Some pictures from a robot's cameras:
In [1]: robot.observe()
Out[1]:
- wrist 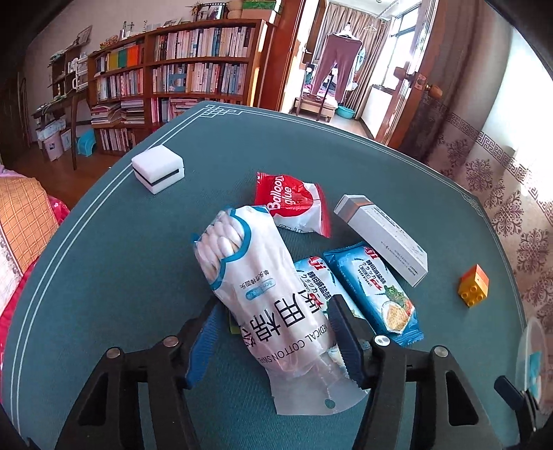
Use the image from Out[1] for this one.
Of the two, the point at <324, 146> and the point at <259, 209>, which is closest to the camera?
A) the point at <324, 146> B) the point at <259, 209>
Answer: B) the point at <259, 209>
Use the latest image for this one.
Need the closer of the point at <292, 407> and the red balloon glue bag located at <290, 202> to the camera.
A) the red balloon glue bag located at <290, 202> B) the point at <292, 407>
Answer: B) the point at <292, 407>
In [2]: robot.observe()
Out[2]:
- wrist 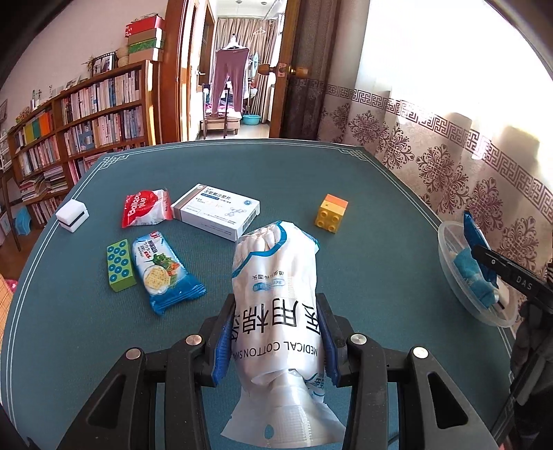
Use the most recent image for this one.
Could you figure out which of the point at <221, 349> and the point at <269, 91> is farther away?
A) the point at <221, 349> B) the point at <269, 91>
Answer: B) the point at <269, 91>
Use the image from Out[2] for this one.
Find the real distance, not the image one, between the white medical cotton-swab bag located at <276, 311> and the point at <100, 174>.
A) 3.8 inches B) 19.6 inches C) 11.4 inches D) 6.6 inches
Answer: B) 19.6 inches
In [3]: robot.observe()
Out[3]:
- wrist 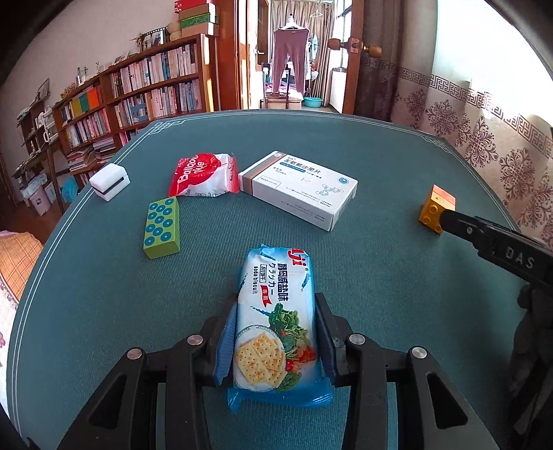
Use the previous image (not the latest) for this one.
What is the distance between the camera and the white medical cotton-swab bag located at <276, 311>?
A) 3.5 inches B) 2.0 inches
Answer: A) 3.5 inches
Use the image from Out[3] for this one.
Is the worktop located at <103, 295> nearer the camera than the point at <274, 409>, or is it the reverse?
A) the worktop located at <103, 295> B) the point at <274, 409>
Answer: B) the point at <274, 409>
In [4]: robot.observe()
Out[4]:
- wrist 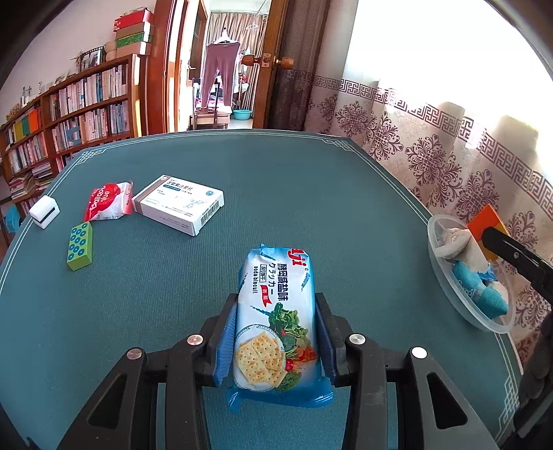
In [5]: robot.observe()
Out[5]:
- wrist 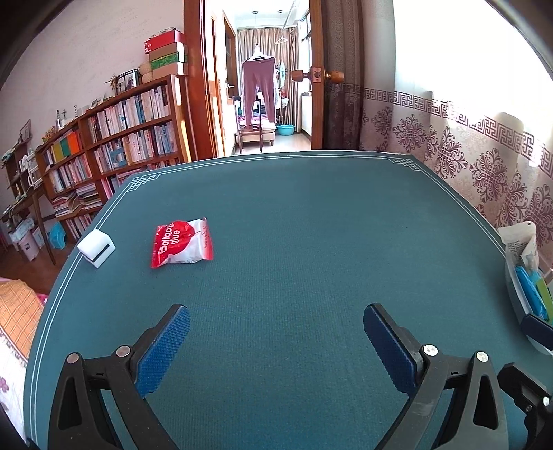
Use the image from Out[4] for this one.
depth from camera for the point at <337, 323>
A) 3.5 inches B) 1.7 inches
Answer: A) 3.5 inches
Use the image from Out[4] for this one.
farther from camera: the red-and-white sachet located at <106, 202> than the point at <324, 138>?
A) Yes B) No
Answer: B) No
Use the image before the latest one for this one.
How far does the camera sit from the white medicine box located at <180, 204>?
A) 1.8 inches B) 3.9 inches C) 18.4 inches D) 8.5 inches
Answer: D) 8.5 inches
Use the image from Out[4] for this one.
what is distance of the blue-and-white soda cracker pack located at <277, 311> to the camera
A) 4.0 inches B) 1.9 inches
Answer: A) 4.0 inches
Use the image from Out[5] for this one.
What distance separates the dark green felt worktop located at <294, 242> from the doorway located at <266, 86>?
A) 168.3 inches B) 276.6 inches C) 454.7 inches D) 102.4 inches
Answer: D) 102.4 inches
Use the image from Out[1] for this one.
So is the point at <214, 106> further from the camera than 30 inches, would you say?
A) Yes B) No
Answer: B) No
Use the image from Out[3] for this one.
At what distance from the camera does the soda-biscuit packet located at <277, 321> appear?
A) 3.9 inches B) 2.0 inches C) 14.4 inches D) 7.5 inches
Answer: A) 3.9 inches
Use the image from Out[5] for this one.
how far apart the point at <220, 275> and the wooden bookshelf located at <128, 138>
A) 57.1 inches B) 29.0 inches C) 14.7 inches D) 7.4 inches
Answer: A) 57.1 inches
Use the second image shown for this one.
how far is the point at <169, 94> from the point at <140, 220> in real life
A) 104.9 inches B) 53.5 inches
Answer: B) 53.5 inches
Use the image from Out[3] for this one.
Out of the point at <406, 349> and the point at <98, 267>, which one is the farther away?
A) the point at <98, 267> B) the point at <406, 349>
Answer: A) the point at <98, 267>
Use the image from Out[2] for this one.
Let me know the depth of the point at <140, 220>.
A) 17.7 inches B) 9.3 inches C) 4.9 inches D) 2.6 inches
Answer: B) 9.3 inches
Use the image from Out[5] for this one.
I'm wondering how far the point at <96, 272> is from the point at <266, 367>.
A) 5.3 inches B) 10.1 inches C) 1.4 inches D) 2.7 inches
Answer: B) 10.1 inches
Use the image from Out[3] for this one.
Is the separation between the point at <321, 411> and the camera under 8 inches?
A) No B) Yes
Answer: B) Yes
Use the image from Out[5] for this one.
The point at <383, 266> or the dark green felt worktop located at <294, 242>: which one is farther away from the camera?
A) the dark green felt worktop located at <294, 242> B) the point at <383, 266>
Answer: A) the dark green felt worktop located at <294, 242>
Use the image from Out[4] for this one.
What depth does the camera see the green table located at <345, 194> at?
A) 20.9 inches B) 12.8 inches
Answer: B) 12.8 inches
